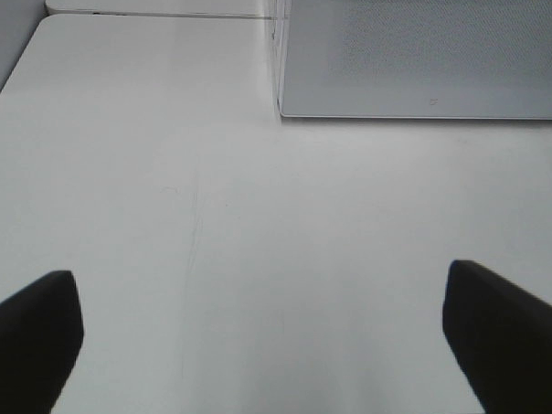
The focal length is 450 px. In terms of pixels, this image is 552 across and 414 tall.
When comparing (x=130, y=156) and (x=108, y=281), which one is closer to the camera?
(x=108, y=281)

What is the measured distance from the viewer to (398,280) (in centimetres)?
41.3

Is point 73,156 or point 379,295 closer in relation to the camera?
point 379,295

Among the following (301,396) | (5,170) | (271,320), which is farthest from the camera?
(5,170)

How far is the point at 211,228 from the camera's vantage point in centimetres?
43.9

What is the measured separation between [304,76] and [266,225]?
168mm

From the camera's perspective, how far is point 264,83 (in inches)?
23.08

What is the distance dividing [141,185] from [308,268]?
0.641 ft

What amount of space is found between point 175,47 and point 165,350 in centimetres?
43.4

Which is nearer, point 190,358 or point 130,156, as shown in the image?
point 190,358

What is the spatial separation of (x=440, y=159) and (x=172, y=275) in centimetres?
31.6

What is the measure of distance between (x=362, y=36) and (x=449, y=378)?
1.054 ft

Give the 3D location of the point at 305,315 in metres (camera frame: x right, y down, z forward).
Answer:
(0.025, 0.092, 0.388)

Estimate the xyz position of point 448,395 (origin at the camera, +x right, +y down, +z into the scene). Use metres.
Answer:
(0.130, 0.142, 0.354)

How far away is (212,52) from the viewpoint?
0.63m

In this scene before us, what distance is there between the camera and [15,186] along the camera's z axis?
463 mm

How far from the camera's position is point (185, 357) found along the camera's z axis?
36.2cm

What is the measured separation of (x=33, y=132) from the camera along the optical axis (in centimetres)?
51.4

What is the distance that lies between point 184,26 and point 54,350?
2.097 feet

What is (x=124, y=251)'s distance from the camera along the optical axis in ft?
1.38

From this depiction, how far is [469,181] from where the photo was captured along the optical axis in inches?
19.21

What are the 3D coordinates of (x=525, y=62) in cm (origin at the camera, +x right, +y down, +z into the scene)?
(26.4, -15.3, 48.1)

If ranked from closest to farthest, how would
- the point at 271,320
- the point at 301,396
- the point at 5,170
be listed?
1. the point at 301,396
2. the point at 271,320
3. the point at 5,170
